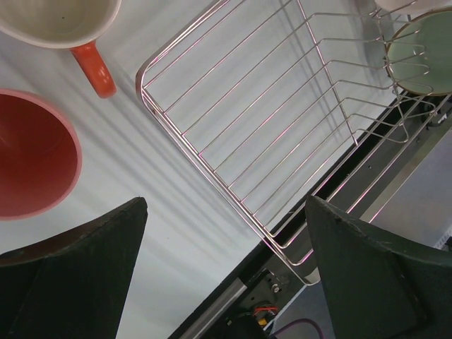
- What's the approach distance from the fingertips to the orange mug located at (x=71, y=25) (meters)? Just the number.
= 0.160
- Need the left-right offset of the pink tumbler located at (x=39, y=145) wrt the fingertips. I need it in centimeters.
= 16.7 left
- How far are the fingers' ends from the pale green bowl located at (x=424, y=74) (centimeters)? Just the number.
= 38.1
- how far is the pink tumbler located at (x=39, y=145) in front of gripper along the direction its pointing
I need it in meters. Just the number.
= 0.094
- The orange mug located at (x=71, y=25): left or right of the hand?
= left
